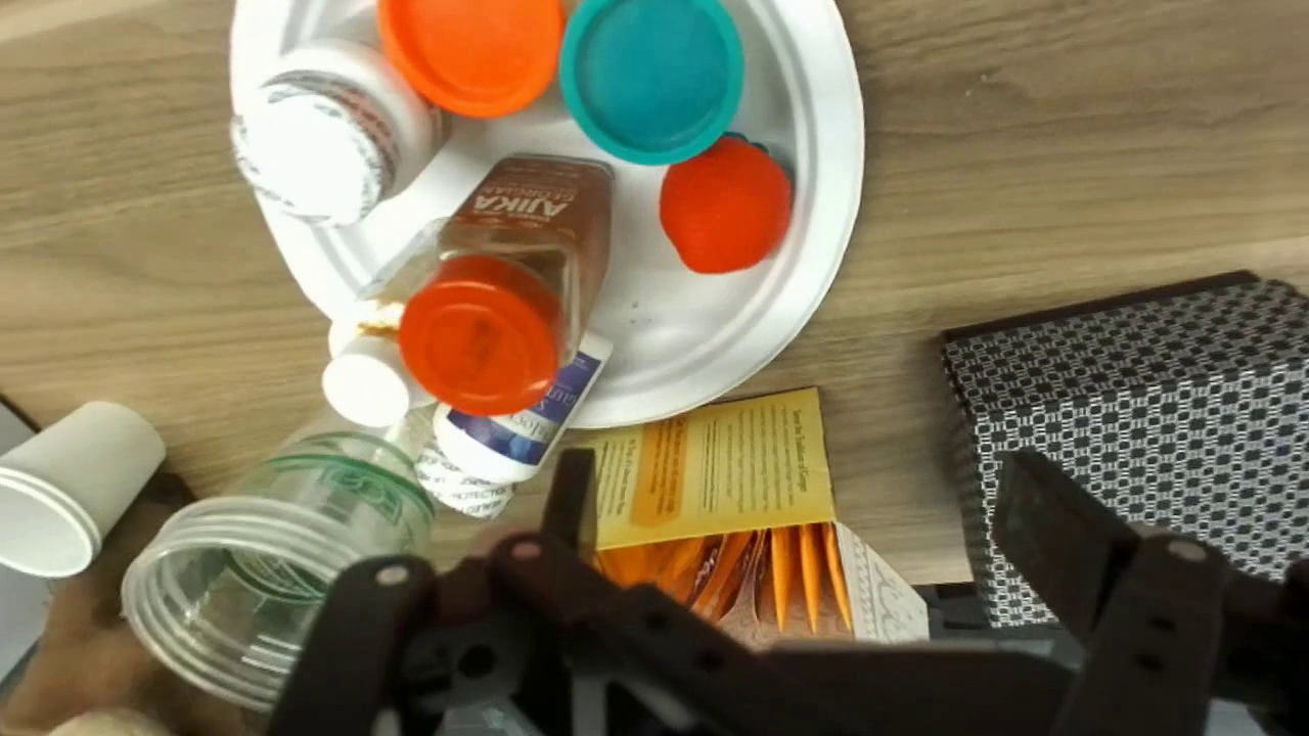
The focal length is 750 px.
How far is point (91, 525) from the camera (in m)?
0.333
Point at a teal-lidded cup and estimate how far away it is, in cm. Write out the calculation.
Pixel: (651, 62)
Edge pixels: (560, 82), (743, 82)
Apparent size = 743 - 560 = 183 px
True size ≈ 5.0 cm
Distance = focal length × true size / apparent size = 750 × 5.0 / 183 = 20.5 cm
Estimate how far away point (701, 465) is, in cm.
30.0
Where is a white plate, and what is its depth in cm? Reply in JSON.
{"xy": [697, 328], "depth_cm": 30.6}
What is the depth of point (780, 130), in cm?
25.7
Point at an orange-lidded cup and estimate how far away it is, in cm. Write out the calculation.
Pixel: (470, 49)
Edge pixels: (389, 58), (557, 58)
Apparent size = 557 - 389 = 168 px
True size ≈ 4.7 cm
Distance = focal length × true size / apparent size = 750 × 4.7 / 168 = 21.0 cm
